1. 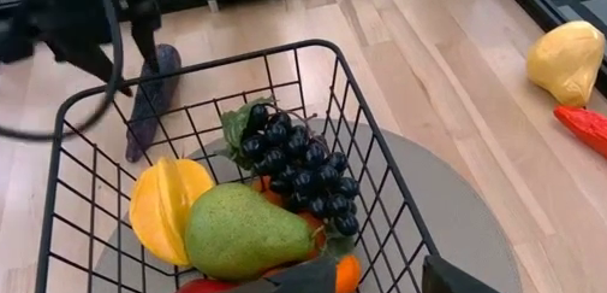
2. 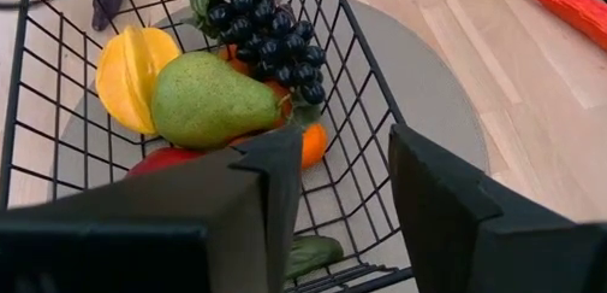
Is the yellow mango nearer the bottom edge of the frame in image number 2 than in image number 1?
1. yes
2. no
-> 2
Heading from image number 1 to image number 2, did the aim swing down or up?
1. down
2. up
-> 1
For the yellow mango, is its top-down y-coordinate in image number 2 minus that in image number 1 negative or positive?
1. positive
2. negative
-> 2
